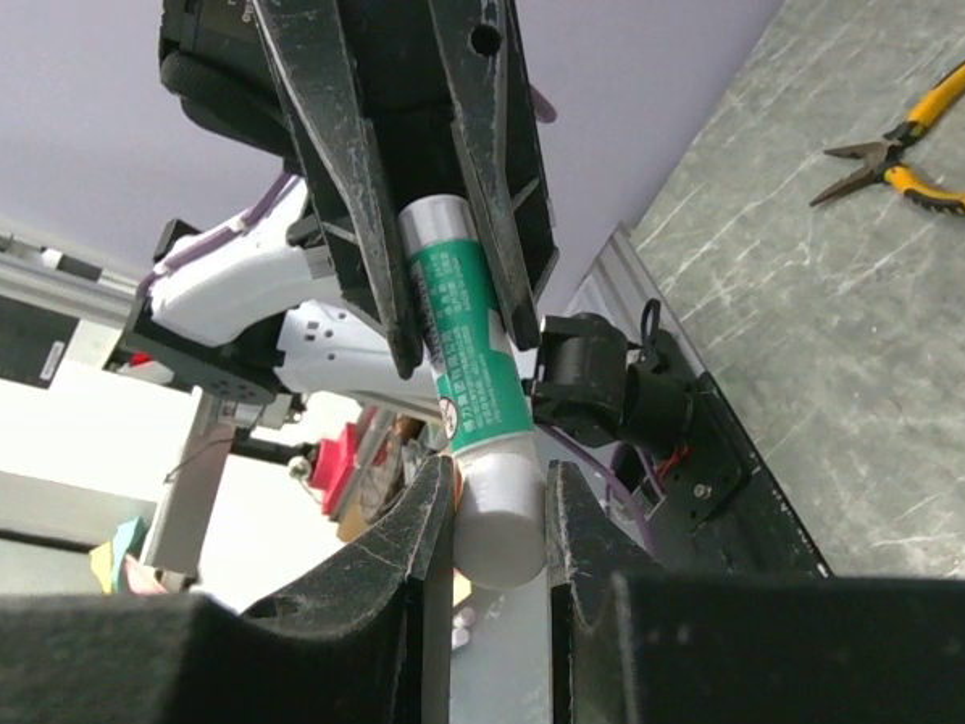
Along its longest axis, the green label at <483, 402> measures 2in.
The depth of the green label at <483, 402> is 6in.
